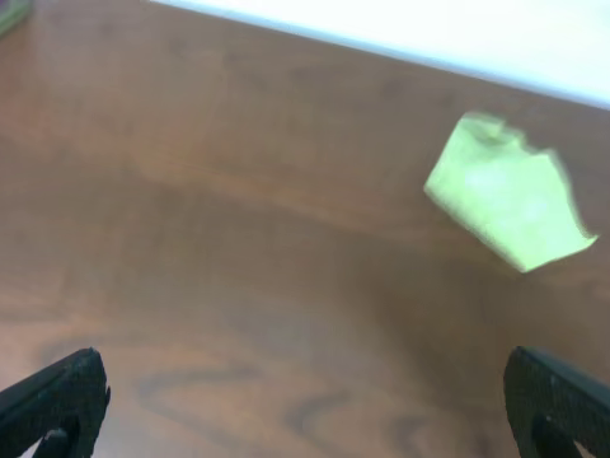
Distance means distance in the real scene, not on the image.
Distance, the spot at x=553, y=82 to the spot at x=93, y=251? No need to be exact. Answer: 703 millimetres
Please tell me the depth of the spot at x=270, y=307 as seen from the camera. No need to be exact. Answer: 421 millimetres
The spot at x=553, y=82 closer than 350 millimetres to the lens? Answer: No
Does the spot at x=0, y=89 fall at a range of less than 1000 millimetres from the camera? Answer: Yes
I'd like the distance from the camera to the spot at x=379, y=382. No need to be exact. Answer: 394 millimetres
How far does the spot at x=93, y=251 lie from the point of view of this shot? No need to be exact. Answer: 432 millimetres
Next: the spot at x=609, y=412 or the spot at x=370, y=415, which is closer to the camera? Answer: The spot at x=609, y=412
